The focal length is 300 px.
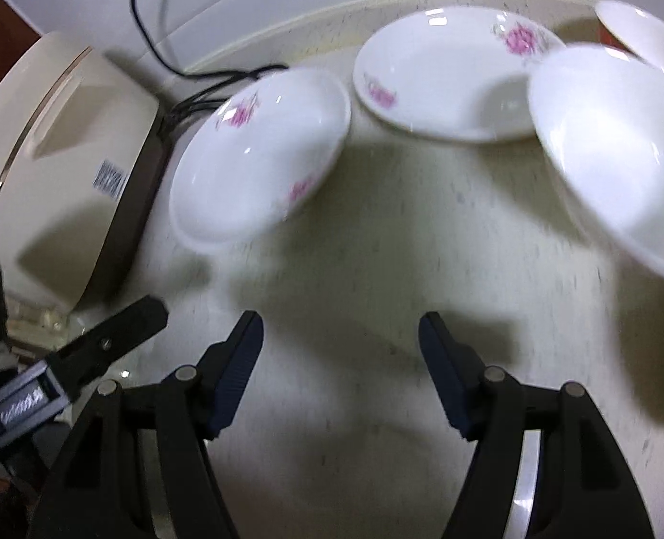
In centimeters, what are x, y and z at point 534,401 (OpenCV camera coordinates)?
(5.6, 3.8, 6.2)

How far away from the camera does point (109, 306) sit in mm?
227

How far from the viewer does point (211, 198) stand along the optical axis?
0.199m

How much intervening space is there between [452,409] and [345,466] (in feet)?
0.221

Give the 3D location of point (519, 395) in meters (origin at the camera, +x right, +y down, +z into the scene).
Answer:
(0.050, 0.035, 0.063)

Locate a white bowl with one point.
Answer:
(624,167)

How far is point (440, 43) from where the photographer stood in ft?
0.531

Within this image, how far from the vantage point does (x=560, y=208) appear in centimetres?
10.5

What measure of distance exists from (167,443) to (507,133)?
0.583 ft

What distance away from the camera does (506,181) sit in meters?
0.119

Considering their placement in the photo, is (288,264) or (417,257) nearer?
(417,257)

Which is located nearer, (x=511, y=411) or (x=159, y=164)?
(x=511, y=411)

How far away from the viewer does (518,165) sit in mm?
119

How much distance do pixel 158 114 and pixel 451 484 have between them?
14.44 inches

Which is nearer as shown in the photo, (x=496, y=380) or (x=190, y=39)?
(x=496, y=380)

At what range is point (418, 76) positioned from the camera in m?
0.159

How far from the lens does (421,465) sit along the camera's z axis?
99 mm

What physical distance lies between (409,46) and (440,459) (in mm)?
257
